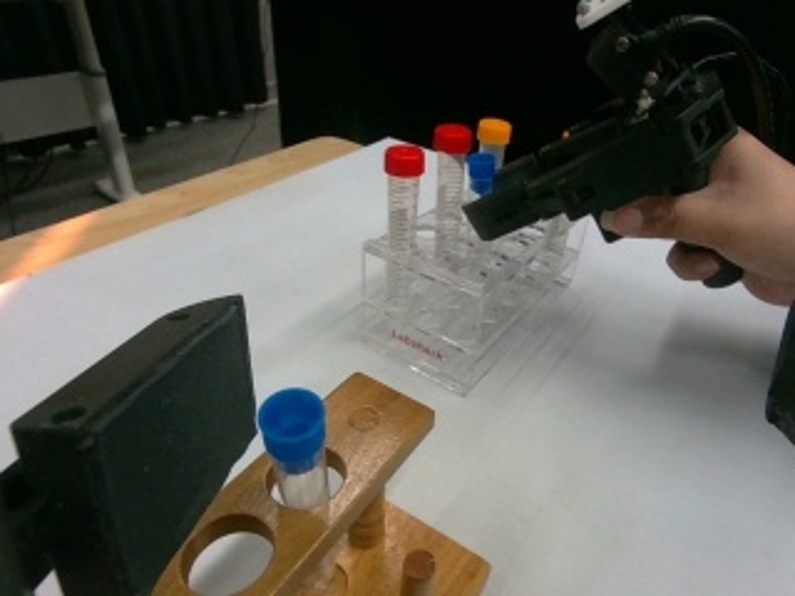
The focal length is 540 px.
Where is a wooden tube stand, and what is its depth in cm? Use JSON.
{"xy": [381, 423], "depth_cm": 18.3}
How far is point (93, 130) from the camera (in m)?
1.981
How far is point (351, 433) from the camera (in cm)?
17.7
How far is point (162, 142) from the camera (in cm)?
214.4
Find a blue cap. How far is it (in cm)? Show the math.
Position in the image: (294, 408)
Edges: (291, 388), (291, 473)
Apparent size = 473 - 388 = 85 px
Physical size ~ 2.1 cm
Depth = focal length * physical size / apparent size = 540 * 2.1 / 85 = 13.3 cm
